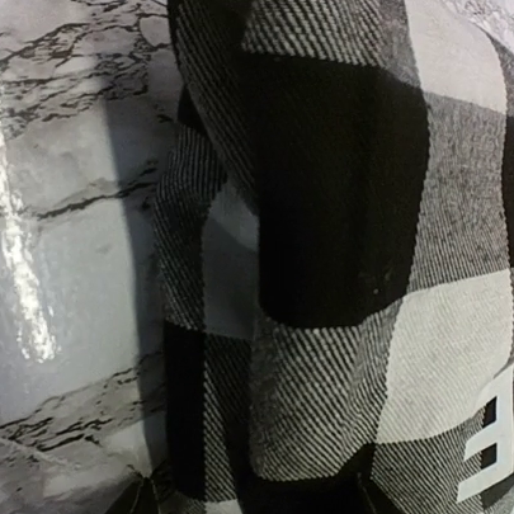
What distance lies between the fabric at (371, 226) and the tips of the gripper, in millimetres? 70 mm.
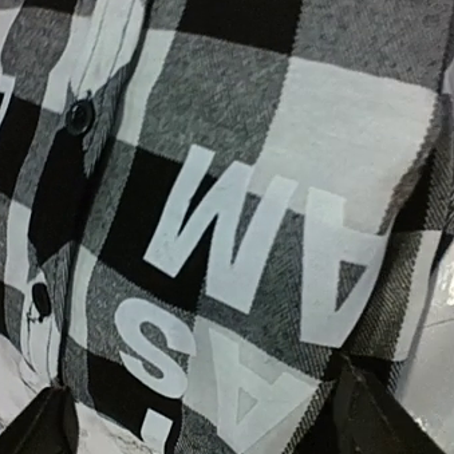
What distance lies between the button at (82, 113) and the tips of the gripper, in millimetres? 96 mm.
